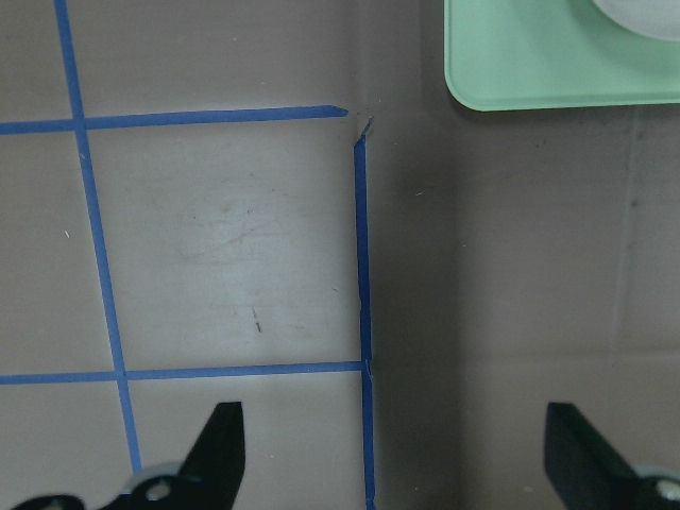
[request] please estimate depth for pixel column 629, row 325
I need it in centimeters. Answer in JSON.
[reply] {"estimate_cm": 47.6}
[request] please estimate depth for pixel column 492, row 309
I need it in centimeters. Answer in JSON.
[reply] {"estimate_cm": 47.3}
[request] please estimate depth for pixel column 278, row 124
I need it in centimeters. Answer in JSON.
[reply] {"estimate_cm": 43.0}
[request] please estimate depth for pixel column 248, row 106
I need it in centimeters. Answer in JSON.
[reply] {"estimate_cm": 42.7}
